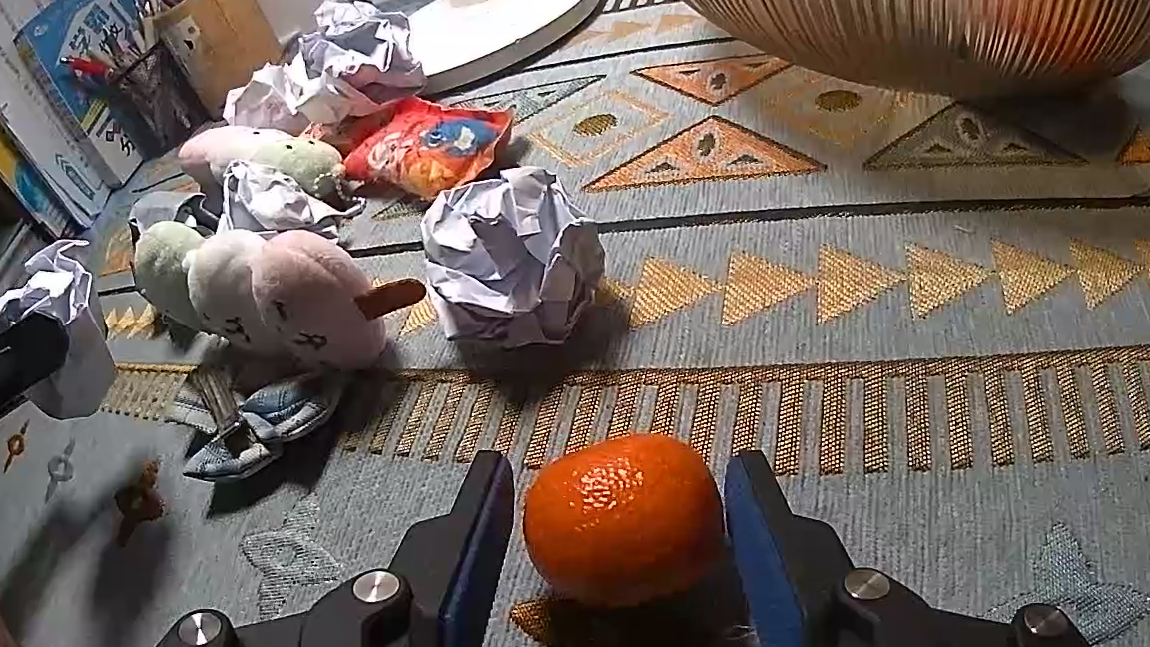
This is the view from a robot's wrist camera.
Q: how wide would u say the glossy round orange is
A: 1.4 in
